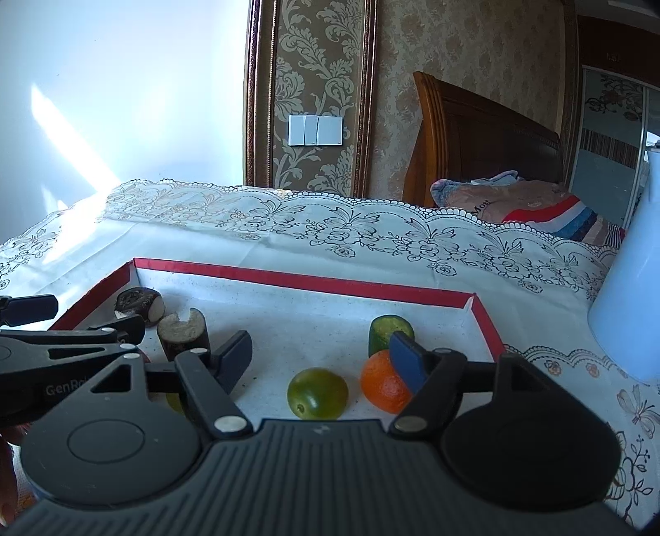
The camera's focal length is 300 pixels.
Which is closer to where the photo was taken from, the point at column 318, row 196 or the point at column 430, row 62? point at column 318, row 196
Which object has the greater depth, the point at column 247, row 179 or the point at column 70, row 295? point at column 247, row 179
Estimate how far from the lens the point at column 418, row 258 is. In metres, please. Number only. 0.359
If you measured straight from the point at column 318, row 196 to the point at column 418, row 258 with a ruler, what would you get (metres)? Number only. 0.236
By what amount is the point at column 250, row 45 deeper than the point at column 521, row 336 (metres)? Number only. 0.394
